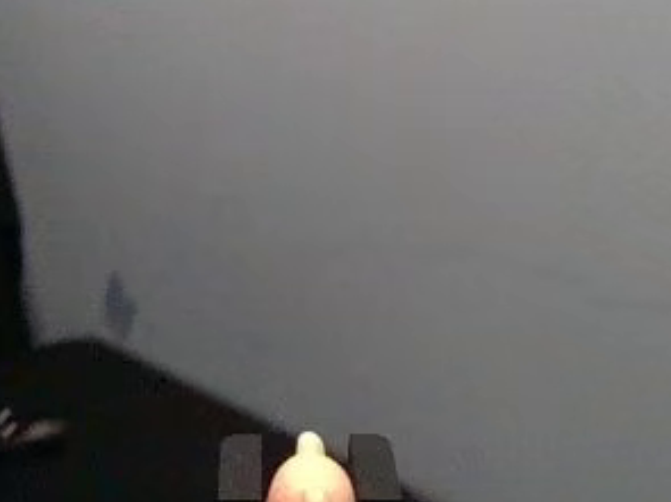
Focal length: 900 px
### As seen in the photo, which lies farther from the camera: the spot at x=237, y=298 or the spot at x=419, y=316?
the spot at x=237, y=298

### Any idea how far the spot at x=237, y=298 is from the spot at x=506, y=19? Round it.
34 centimetres

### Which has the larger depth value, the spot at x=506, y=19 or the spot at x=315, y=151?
the spot at x=315, y=151

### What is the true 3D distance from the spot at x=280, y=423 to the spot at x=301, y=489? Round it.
57 centimetres

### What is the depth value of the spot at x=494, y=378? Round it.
53 centimetres

